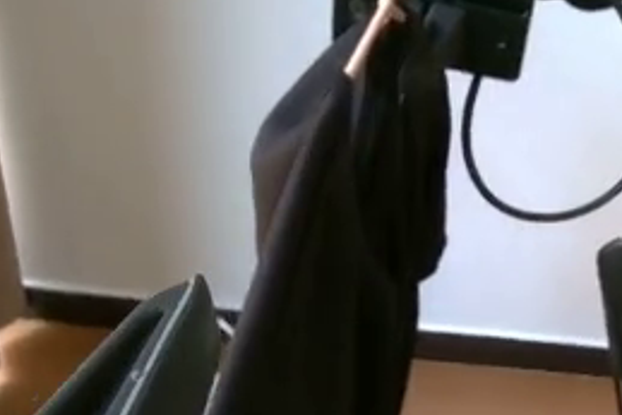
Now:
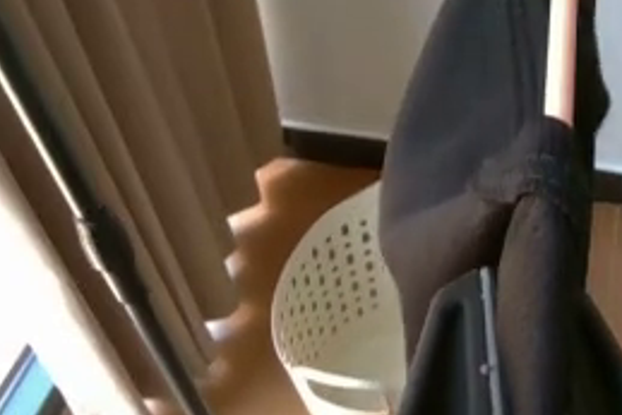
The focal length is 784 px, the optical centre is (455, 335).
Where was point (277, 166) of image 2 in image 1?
[18, 328]
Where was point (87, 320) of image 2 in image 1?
out of view
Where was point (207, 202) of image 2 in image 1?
out of view
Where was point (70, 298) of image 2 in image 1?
out of view
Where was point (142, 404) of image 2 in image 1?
out of view
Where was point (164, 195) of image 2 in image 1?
out of view
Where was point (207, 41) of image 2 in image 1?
out of view
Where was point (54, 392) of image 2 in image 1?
out of view
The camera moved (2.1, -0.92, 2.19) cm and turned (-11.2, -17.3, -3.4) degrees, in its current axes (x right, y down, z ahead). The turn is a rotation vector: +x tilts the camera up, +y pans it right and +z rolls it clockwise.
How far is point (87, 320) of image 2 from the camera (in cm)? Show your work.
In image 1: out of view, so can't triangulate
Estimated depth ≈ 105.2 cm
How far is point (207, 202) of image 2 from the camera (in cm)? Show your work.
In image 1: out of view, so can't triangulate
Estimated depth ≈ 143.2 cm
